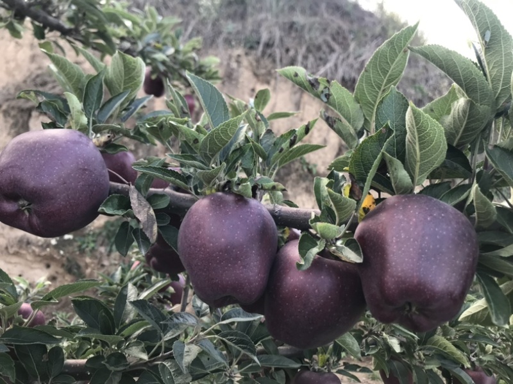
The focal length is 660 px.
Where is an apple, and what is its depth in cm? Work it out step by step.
Pixel: (416, 261)
Endpoints: (415, 195), (417, 330)
Apparent span = sqrt((417 - 415)**2 + (330 - 195)**2) = 135 px
Physical span ~ 8.1 cm
Distance = focal length * physical span / apparent span = 660 * 8.1 / 135 = 39.6 cm
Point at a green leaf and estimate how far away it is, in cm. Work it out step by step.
Pixel: (383, 74)
Endpoints: (363, 125), (417, 22)
Apparent span = sqrt((417 - 363)**2 + (125 - 22)**2) = 116 px
Physical span ~ 8.0 cm
Distance = focal length * physical span / apparent span = 660 * 8.0 / 116 = 45.5 cm
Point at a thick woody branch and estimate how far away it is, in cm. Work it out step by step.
Pixel: (189, 200)
Endpoints: (110, 188), (318, 213)
Apparent span = sqrt((318 - 110)**2 + (213 - 188)**2) = 209 px
Physical span ~ 15.6 cm
Distance = focal length * physical span / apparent span = 660 * 15.6 / 209 = 49.3 cm
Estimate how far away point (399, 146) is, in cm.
43.5
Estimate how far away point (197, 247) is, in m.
0.444
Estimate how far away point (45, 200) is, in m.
0.467
